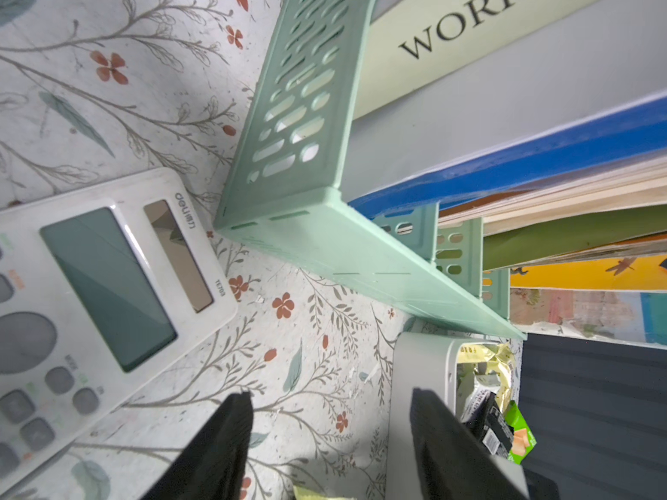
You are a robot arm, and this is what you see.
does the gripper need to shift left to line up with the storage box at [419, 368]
no
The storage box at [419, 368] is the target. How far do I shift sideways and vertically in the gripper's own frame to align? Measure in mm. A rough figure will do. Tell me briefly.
Go 84 mm to the right and 125 mm down.
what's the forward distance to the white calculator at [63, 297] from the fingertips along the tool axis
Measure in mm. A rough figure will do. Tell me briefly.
It's 22 mm.
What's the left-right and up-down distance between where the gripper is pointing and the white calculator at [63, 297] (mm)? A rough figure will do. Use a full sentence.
95 mm to the left and 24 mm up should do it.
